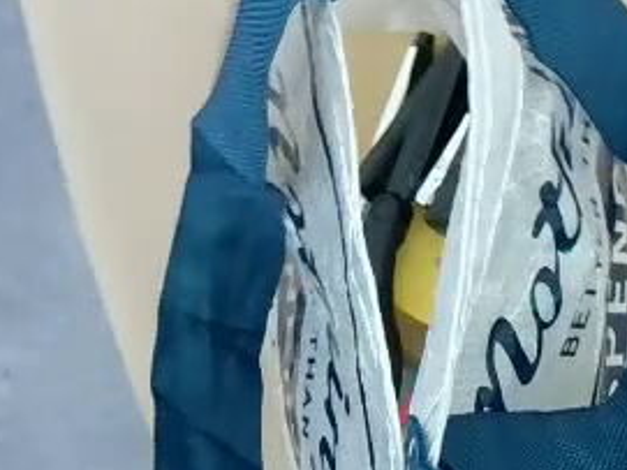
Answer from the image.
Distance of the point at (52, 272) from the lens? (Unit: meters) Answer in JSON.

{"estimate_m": 1.45}

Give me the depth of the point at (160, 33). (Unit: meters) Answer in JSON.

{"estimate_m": 0.46}

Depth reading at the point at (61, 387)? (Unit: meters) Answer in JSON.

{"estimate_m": 1.50}

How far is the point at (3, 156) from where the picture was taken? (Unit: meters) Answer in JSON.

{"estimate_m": 1.43}

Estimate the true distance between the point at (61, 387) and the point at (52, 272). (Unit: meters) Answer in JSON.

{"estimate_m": 0.22}

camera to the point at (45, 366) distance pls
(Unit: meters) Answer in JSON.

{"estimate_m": 1.50}

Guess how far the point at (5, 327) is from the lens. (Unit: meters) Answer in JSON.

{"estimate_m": 1.52}

